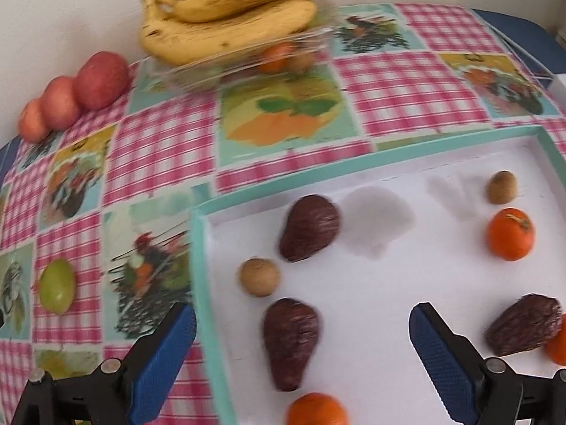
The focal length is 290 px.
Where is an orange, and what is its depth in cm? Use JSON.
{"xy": [316, 419], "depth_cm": 12.7}
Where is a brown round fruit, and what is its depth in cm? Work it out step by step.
Location: (258, 274)
Opposite edges: (238, 275), (280, 280)
Size in the image = √((280 - 238)² + (280 - 275)²) = 42 px
True size ≈ 2.5 cm
Distance from the camera = focal length · true size / size in the image = 290 · 2.5 / 42 = 17.3 cm
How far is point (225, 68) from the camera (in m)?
0.22
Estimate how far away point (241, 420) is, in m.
0.15
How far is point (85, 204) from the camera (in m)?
0.23
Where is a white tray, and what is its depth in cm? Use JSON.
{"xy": [363, 286], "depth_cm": 17.7}
